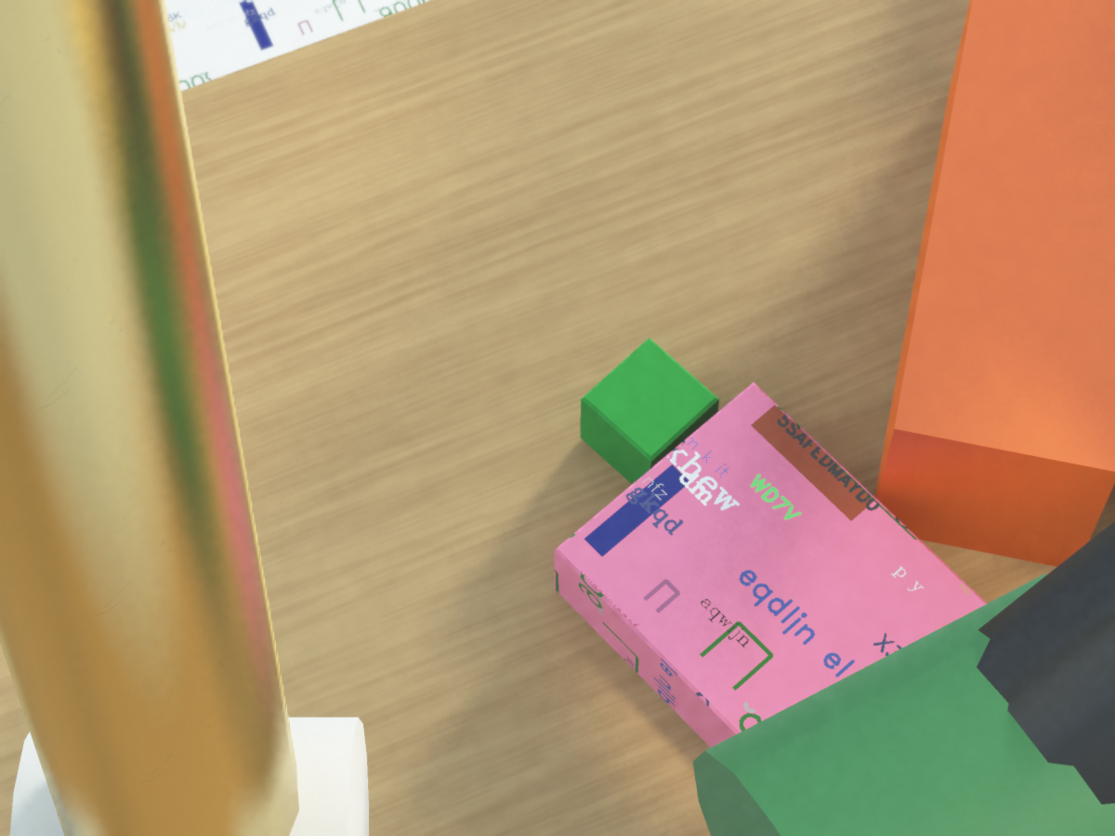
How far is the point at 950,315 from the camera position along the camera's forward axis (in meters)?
0.68

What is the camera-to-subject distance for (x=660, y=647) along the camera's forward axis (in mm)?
682

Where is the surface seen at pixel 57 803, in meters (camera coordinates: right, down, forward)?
(-0.094, 0.072, 0.504)

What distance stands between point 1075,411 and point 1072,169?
7.0 centimetres

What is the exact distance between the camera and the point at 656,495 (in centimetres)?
70.1

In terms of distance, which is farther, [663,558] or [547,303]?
[547,303]

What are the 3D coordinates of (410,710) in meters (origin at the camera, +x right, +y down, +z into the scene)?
(-0.039, 0.077, 0.705)

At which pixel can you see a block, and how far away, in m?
(644, 411), 0.713 m

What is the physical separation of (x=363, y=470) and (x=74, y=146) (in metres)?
0.40

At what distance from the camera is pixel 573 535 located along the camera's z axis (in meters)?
0.70

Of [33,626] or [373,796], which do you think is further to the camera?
[373,796]

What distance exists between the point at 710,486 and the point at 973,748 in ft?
0.72

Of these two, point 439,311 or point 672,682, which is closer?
point 672,682

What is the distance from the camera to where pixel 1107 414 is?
0.67 m

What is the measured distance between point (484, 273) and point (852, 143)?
4.51 inches

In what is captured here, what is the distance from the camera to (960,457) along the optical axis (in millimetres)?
676

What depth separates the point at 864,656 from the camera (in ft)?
2.23

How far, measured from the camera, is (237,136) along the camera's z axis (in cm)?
78.1
